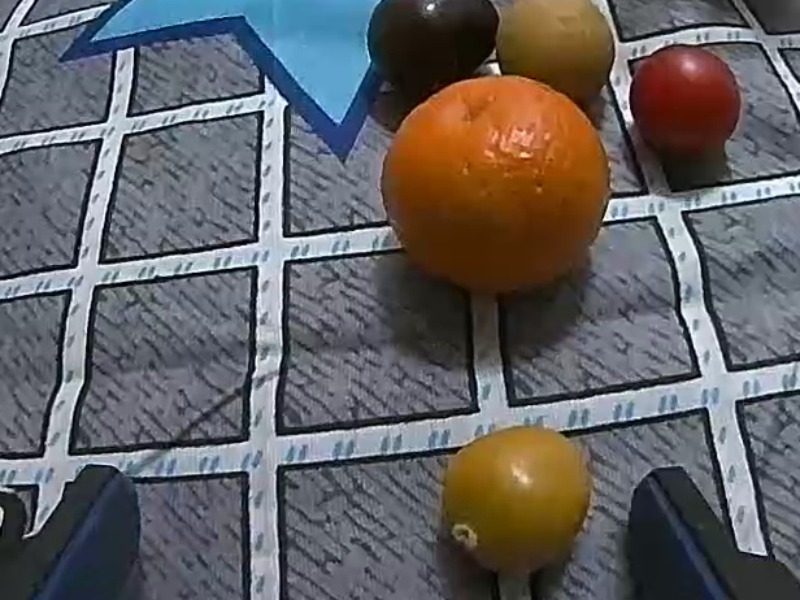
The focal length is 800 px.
> In a horizontally flipped, selfie-style version of this photo, is the red fruit at column 685, row 99 on the right or left?
Left
> Looking at this photo, which side of the tan fruit at column 555, row 43 holds the dark plum, left or right?
Left
> After an up-down flip of the picture, where would the dark plum sit relative to the tan fruit at column 555, row 43: left or right?
Left
> Swinging the camera right or left: which one points it more away from the red fruit at column 685, row 99?
Left
